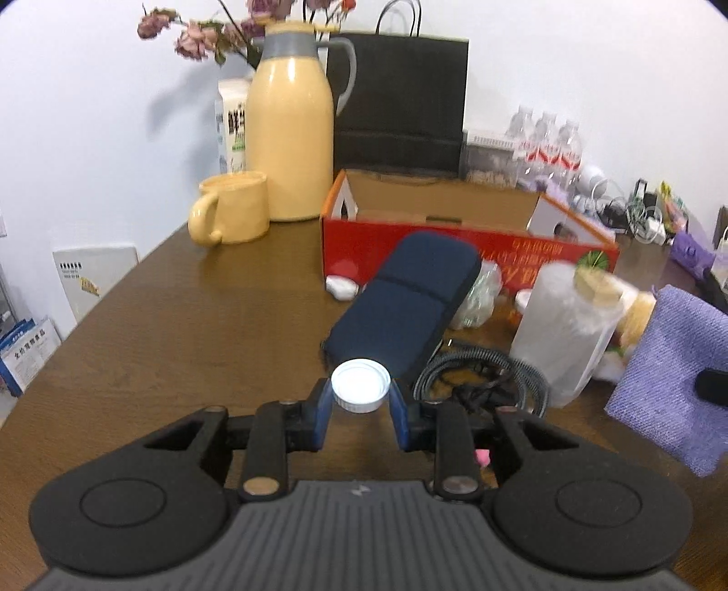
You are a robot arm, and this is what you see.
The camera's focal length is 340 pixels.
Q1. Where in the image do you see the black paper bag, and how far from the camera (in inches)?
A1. (401, 100), 21in

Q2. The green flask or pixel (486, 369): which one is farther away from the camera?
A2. I don't see a green flask.

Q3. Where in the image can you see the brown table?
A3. (182, 328)

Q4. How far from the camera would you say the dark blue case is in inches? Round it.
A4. 9in

